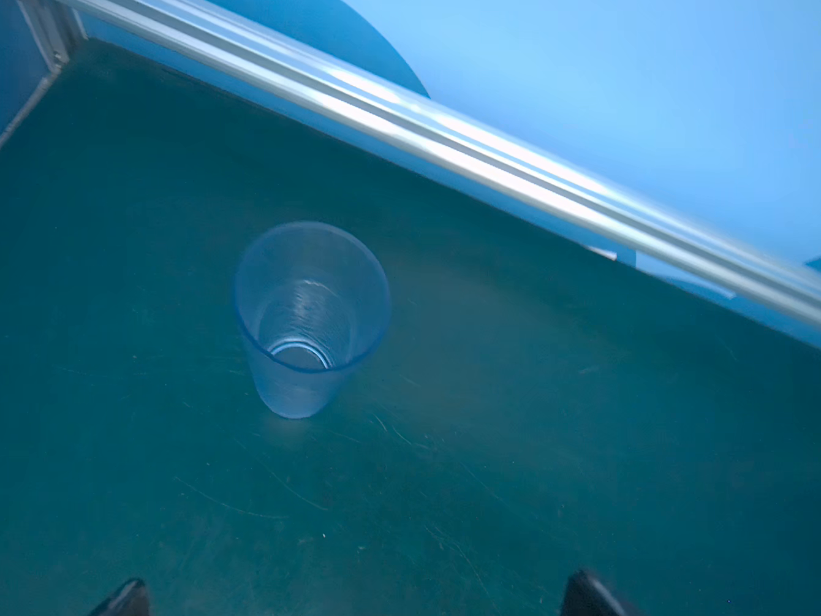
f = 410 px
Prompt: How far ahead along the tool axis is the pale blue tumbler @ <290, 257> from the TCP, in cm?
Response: Roughly 17.6cm ahead of the tips.

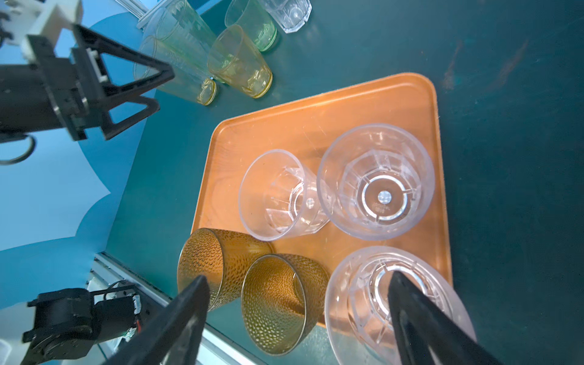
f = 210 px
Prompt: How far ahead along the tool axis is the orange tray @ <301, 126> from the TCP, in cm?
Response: Roughly 25.0cm ahead of the tips.

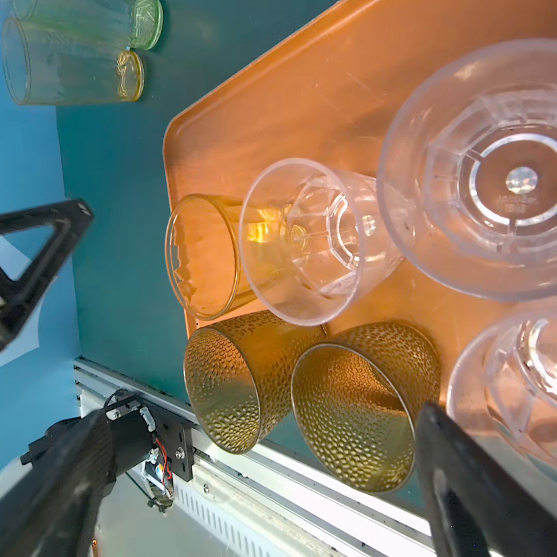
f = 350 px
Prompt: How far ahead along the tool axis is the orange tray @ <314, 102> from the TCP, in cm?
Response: Roughly 22.9cm ahead of the tips.

